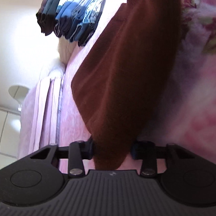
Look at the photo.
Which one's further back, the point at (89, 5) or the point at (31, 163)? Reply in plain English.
For the point at (89, 5) versus the point at (31, 163), the deeper object is the point at (89, 5).
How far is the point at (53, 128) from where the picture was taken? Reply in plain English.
The camera is separated from the point at (53, 128) by 0.704 m.
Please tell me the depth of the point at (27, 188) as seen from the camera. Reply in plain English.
The estimated depth of the point at (27, 188) from the camera is 0.043 m.
